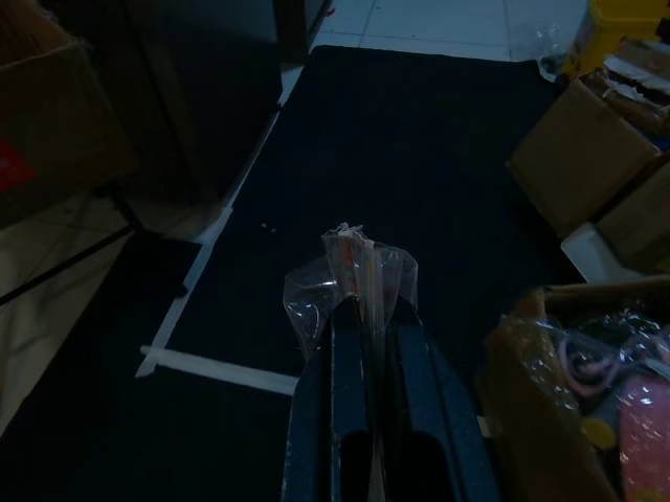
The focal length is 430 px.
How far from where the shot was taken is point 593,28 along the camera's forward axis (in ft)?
3.752

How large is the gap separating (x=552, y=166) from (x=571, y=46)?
735 mm

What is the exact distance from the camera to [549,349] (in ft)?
1.507

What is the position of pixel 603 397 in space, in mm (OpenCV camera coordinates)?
(269, 152, 422)

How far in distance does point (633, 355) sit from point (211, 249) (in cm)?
82.2

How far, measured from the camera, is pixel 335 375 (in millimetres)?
73

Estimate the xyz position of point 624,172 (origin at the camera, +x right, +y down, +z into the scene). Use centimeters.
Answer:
(53.7, -13.6, 78.2)

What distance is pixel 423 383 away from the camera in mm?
75

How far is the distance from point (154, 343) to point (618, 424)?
0.778 m

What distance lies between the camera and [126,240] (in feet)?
3.316

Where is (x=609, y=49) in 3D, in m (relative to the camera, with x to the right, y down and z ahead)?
(0.733, -0.521, 1.126)

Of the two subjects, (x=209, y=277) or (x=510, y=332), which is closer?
(x=510, y=332)

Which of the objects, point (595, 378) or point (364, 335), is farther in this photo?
point (595, 378)

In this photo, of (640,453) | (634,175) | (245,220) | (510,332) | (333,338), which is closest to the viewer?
(333,338)

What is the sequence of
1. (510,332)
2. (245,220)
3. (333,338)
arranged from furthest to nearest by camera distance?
1. (245,220)
2. (510,332)
3. (333,338)

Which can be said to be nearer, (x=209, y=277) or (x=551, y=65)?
(x=209, y=277)

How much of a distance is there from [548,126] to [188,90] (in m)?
0.761

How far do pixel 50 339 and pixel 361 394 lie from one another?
1004 mm

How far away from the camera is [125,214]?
82.7 centimetres

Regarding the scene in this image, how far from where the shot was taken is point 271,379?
2.630 feet

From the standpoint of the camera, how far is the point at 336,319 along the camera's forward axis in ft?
0.294

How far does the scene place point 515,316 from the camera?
1.802 ft
